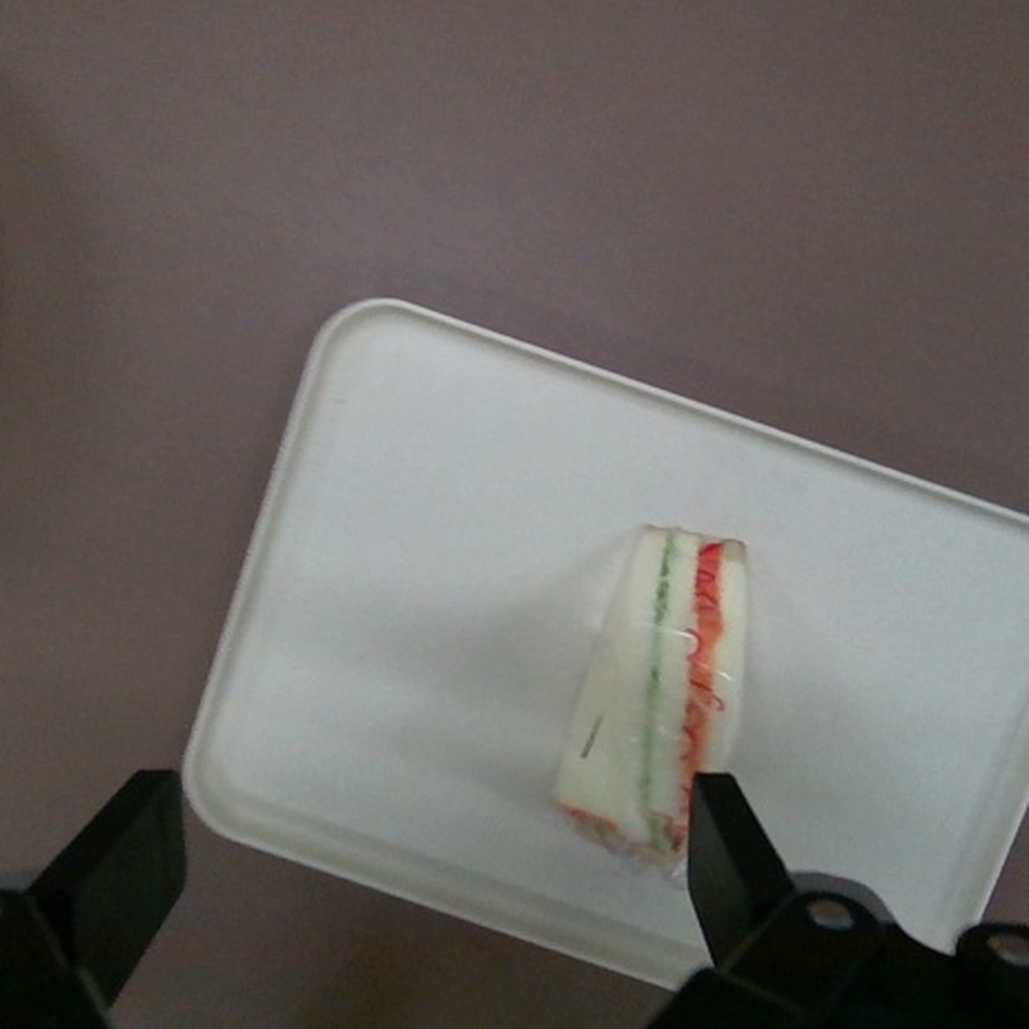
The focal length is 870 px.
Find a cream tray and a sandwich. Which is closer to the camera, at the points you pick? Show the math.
Cream tray: pixel (415, 520), depth ~ 40.2 cm
Sandwich: pixel (662, 691), depth ~ 34.7 cm
Compare the depths: 34.7 < 40.2
Closer: sandwich
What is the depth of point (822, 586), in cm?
39.8
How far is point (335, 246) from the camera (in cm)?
39.5
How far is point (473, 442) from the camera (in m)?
0.398
